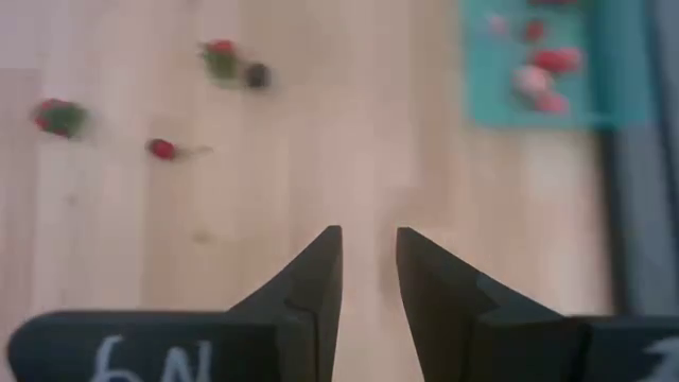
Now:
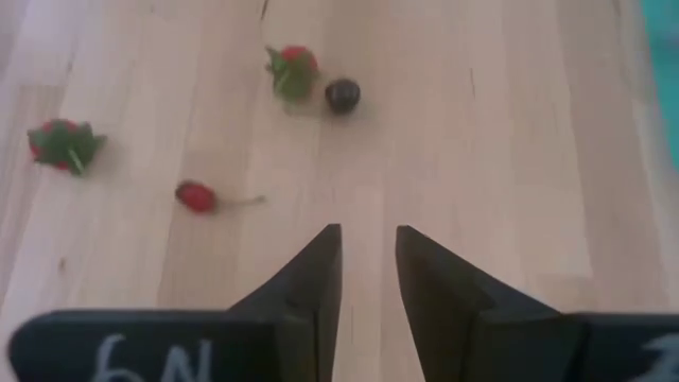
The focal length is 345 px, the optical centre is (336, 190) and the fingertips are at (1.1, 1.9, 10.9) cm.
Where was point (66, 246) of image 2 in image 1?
[72, 187]
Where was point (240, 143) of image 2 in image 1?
[187, 110]
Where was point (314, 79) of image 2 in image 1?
[236, 62]
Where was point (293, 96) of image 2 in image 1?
[222, 75]
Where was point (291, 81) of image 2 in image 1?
[219, 65]
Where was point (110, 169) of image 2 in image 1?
[94, 131]
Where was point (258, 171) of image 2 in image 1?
[203, 129]
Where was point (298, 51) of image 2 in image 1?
[224, 44]
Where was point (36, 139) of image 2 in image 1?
[42, 116]
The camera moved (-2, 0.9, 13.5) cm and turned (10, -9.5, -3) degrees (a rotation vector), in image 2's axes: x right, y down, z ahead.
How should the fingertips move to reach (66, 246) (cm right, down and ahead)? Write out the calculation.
In image 1: (72, 187)
Lens distortion: small
Corrected for the turn = (72, 187) rotated by (-10, 9.5, 3) degrees = (150, 234)
Parallax in x = 150 − 66 = 84 px
Pixels from centre = 150 − 336 = -186 px
Depth = (focal length × move right − pixels from centre × move ahead) ÷ parallax = (345 × (-2) − (-186) × 13.5) ÷ 84 = (-690 − (-2511)) ÷ 84 = 1821 ÷ 84 = 21.7 cm
Right of the camera ≈ -17.2 cm
Down from the camera ≈ 3.6 cm
From the fingertips = (right, down, depth) − fingertips = (-17.2, 3.6, 21.7) − (1.1, 1.9, 10.9) = (-18.3, 1.7, 10.8) cm
Is that point where the fingertips would close? no
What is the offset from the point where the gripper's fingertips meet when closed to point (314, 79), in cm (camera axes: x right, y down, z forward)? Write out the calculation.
In image 1: (236, 62)
Lens distortion: small
Corrected for the turn = (236, 62) rotated by (-10, 9.5, 3) degrees = (304, 127)
Parallax in y = 127 − 79 = 48 px
Pixels from centre = 127 − 190 = -63 px
Depth = (focal length × move down − pixels from centre × move ahead) ÷ parallax = (345 × 0.9 − (-63) × 13.5) ÷ 48 = (310.5 − (-850.5)) ÷ 48 = 1161 ÷ 48 = 24.2 cm
Right of the camera = (x − centre x) × depth ÷ focal length = (314 − 336) × 24.2 ÷ 345 = -1.5 cm
Down from the camera = (y − centre y) × depth ÷ focal length = (79 − 190) × 24.2 ÷ 345 = -7.8 cm
From the fingertips = (right, down, depth) − fingertips = (-1.5, -7.8, 24.2) − (1.1, 1.9, 10.9) = (-2.6, -9.7, 13.3) cm
Is that point where the fingertips would close? no
